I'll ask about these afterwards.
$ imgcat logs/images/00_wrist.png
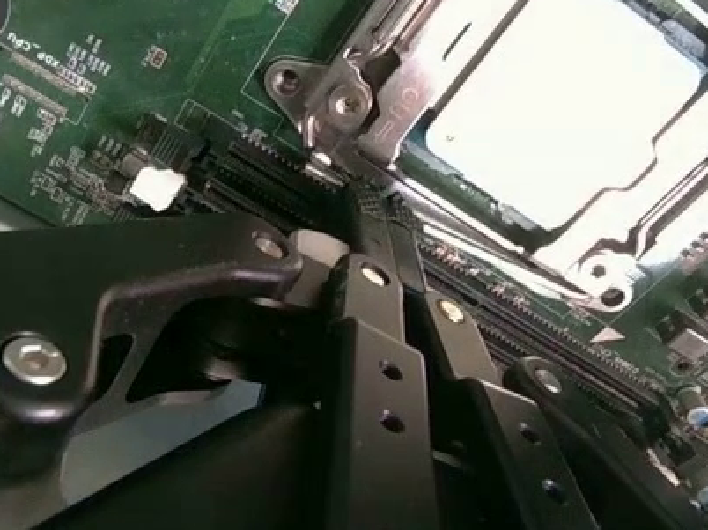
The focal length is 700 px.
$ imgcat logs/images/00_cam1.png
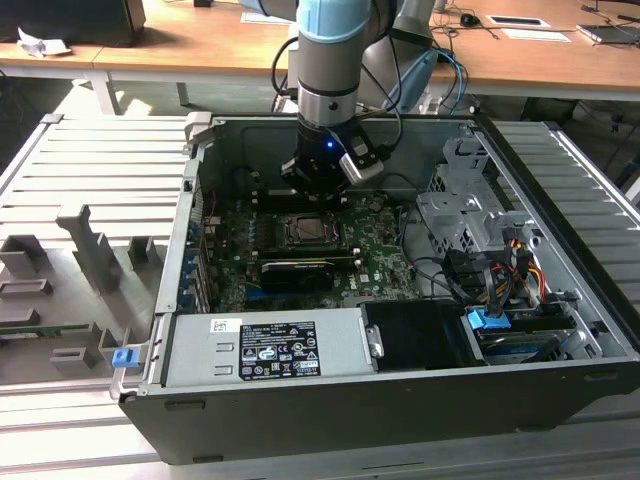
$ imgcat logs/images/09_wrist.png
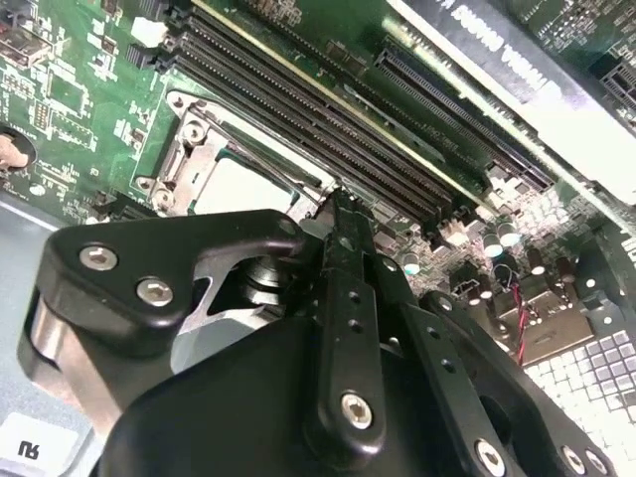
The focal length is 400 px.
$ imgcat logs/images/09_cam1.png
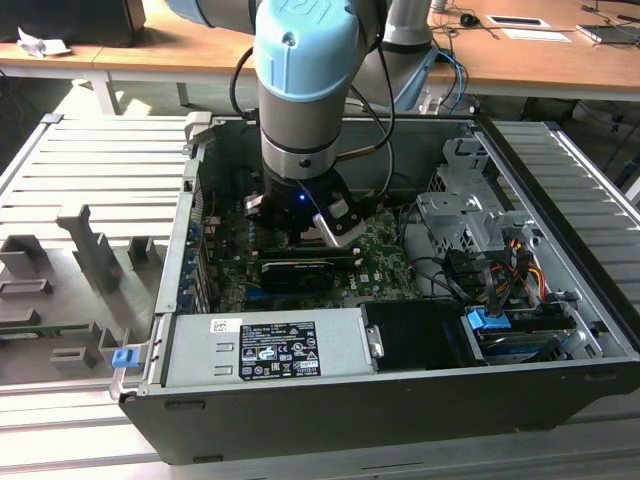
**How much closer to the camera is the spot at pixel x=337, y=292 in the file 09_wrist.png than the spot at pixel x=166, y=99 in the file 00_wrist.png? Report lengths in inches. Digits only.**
2.3

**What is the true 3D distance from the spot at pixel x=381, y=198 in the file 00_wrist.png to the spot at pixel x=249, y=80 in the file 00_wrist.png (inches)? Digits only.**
1.5

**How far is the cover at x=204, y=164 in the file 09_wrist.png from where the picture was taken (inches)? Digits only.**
7.2

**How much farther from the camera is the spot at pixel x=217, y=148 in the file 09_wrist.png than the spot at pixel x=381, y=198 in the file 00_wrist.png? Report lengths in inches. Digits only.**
0.9

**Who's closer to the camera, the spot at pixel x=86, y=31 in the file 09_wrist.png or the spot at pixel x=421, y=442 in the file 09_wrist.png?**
spot at pixel x=421, y=442 in the file 09_wrist.png

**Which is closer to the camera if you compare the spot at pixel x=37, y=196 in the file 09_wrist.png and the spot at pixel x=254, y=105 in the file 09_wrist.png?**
spot at pixel x=254, y=105 in the file 09_wrist.png

